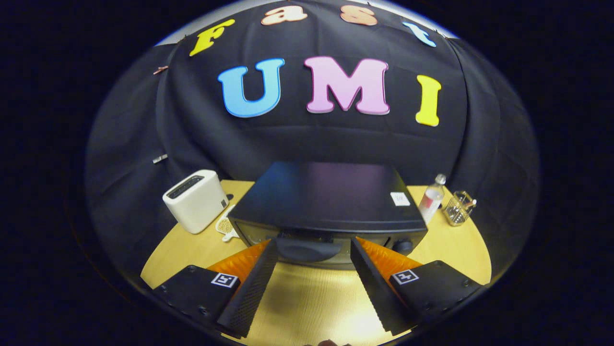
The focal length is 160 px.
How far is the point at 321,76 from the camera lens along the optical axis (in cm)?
53.5

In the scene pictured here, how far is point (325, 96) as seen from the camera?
0.585 metres

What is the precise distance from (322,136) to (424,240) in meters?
0.606

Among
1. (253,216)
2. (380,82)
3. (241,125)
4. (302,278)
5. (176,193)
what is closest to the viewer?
(253,216)

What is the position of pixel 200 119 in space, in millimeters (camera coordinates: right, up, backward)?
(-576, 355, -607)

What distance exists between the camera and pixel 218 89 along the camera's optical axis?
547 millimetres

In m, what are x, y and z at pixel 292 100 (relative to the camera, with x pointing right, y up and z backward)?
(-0.081, 0.391, -0.597)

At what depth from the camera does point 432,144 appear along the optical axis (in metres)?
0.651

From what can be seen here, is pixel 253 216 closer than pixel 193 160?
Yes

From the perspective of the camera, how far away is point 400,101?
562mm

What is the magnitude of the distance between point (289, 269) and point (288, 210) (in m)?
0.194

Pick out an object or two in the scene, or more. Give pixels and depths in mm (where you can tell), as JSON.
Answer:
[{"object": "white holder", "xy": [226, 226], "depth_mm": 426}, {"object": "control knob", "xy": [403, 246]}, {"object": "clear plastic bottle", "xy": [430, 199]}, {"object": "white pop-up toaster", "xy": [195, 199], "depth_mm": 382}, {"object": "wooden table", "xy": [431, 240], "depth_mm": 313}, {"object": "black toaster oven", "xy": [326, 197], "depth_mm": 273}]

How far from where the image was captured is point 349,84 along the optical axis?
0.549 m

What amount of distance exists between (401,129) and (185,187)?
914 millimetres

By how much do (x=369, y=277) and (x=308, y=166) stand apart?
32.6cm

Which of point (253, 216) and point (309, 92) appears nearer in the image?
point (253, 216)

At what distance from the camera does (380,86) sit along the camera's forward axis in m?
0.538

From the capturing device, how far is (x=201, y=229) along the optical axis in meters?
0.399
